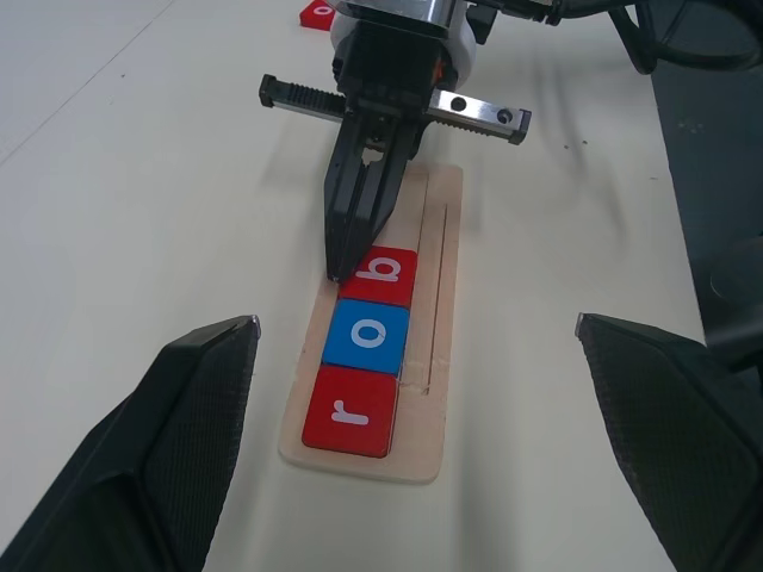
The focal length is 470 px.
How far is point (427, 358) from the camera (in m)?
0.202
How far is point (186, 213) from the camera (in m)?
0.255
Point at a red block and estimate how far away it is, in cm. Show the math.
Location: (353, 402)
Opposite edges: (311, 404), (394, 418)
Size in pixels = √((394 - 311)² + (418 - 404)²) = 84 px
Real size ≈ 3.3 cm
Distance from the camera = focal length · real size / size in pixels = 470 · 3.3 / 84 = 18.5 cm
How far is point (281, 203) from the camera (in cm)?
25.5
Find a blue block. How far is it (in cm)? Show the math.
Location: (366, 333)
Opposite edges: (329, 329), (405, 342)
Size in pixels = √((405 - 329)² + (342 - 329)²) = 77 px
Real size ≈ 3.3 cm
Distance from the camera = focal length · real size / size in pixels = 470 · 3.3 / 77 = 20.1 cm
